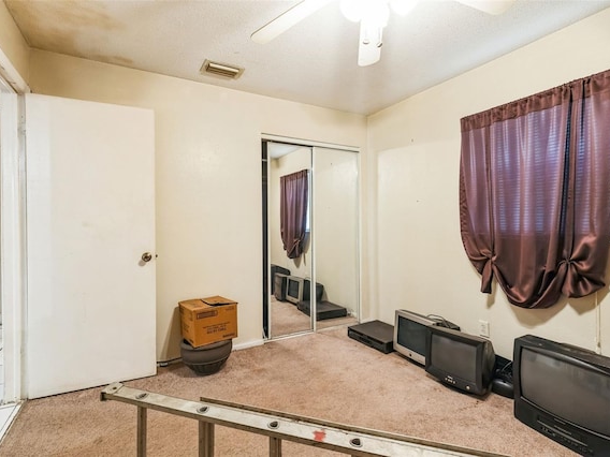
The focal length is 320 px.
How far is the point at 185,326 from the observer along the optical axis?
8.54ft

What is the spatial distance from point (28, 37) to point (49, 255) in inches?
58.5

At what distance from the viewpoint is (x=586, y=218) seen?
1931 millimetres

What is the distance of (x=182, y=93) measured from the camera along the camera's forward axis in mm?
2803

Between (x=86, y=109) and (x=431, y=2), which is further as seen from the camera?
(x=86, y=109)

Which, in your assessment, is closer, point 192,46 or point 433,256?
point 192,46

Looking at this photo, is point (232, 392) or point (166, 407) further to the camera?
point (232, 392)

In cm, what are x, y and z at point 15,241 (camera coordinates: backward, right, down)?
(-210, -190, 9)

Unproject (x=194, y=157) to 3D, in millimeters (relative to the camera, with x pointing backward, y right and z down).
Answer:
(-2855, -978, -633)

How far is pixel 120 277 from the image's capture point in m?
2.39

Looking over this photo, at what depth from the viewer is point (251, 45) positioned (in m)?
2.29

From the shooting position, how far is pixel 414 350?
2.68 m

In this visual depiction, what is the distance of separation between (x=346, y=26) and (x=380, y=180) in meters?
1.84

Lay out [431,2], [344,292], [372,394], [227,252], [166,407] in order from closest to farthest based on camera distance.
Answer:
1. [166,407]
2. [431,2]
3. [372,394]
4. [227,252]
5. [344,292]

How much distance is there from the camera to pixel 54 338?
220 centimetres

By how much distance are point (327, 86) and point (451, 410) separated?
8.96 ft

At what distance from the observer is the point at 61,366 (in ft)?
7.29

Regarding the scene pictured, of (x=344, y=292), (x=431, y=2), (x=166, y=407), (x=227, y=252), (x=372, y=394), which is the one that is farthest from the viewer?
(x=344, y=292)

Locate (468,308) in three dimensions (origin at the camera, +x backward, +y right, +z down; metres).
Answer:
(-2.70, 1.38, 0.67)

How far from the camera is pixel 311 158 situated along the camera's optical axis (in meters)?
3.56

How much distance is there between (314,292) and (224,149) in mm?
1772

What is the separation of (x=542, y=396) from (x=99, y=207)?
309 centimetres

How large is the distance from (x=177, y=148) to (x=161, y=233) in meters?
0.74
